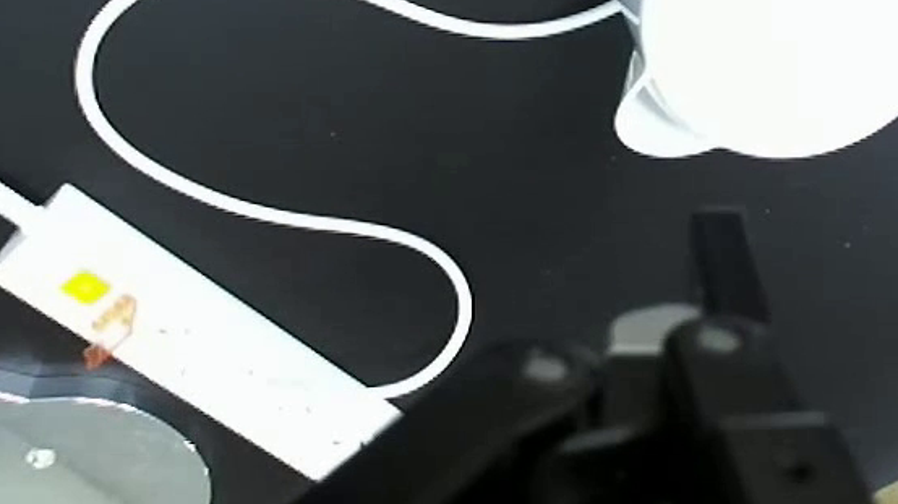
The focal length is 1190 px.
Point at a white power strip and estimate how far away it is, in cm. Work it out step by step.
Position in the image: (86, 268)
Opposite edges: (164, 387), (228, 291)
Size in the image = √((228 − 164)² + (387 − 291)²) = 115 px
Actual size ≈ 6.1 cm
Distance from the camera = focal length × actual size ÷ size in the image = 1190 × 6.1 ÷ 115 = 63.1 cm
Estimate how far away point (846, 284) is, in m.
0.74
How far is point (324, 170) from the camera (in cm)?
64.5
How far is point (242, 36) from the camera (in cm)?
59.9
